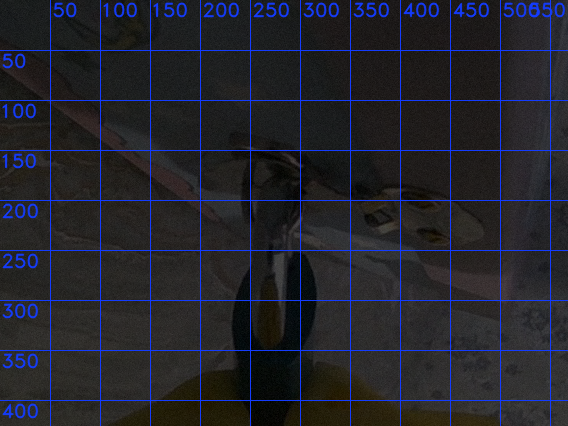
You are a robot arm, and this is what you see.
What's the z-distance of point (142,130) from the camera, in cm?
around 10.6cm
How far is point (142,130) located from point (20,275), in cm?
around 4.3cm
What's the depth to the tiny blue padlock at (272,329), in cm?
around 7.7cm
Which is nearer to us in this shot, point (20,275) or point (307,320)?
point (307,320)
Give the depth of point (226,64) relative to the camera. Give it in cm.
around 6.8cm
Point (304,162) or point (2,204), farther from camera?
point (2,204)
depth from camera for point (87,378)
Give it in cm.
around 15.4cm
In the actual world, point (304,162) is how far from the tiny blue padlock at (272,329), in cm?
around 2.5cm
